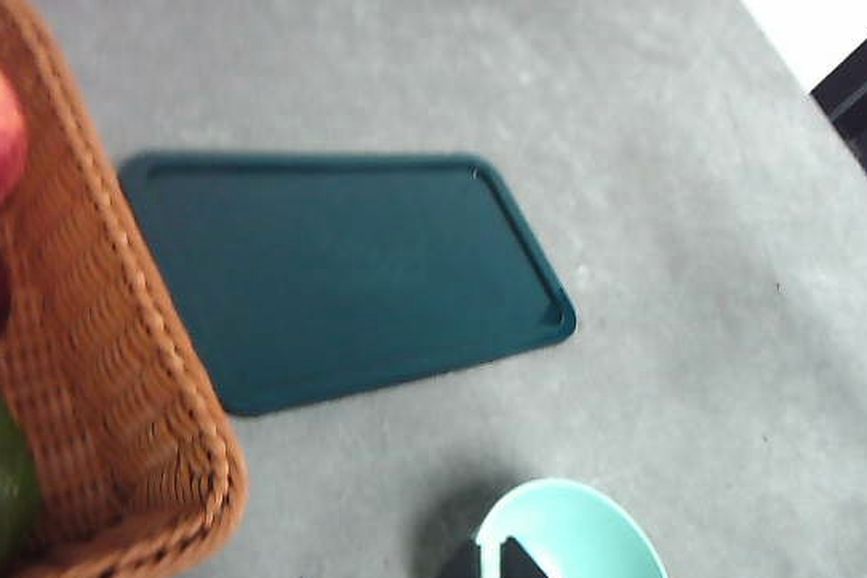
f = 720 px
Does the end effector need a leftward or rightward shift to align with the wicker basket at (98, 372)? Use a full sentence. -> To grasp the wicker basket at (98, 372), the jaws have to slide left.
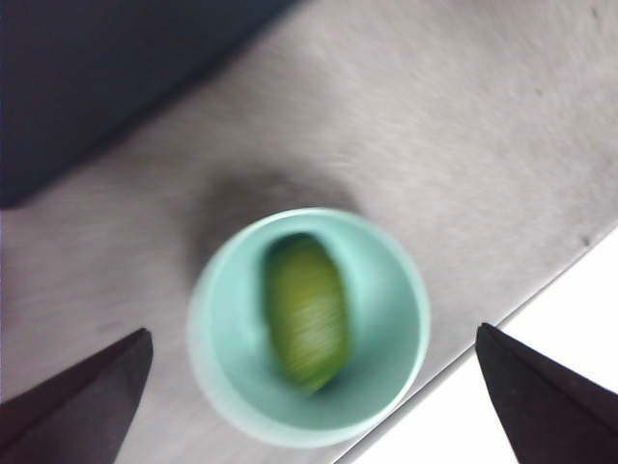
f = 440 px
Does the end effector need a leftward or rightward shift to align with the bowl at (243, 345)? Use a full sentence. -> To grasp the bowl at (243, 345), the jaws have to slide left.
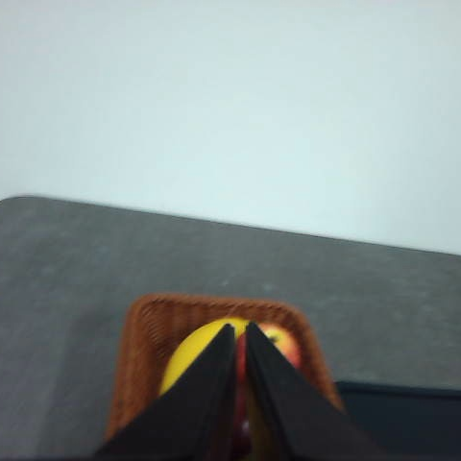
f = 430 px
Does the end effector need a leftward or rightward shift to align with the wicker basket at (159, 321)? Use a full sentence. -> To grasp the wicker basket at (159, 321), the jaws have to slide left.
